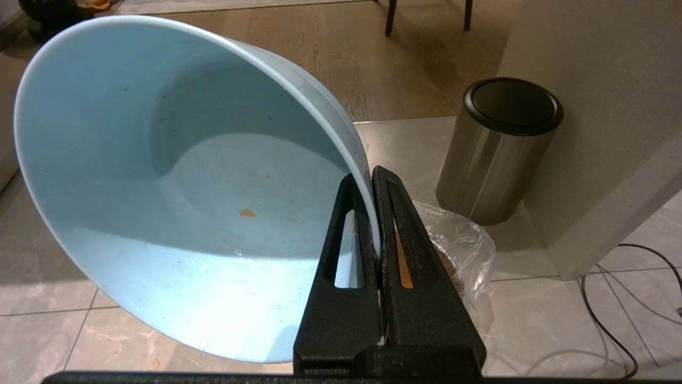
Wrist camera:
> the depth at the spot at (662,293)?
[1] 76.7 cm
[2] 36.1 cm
[1] 76.7 cm
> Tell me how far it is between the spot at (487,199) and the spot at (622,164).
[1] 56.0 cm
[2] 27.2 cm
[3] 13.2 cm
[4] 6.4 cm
[2] 27.2 cm
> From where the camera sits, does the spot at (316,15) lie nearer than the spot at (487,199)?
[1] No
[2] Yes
[1] No
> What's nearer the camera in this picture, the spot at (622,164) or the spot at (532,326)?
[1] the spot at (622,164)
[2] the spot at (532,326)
[1] the spot at (622,164)
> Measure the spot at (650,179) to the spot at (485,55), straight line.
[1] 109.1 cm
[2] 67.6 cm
[1] 109.1 cm
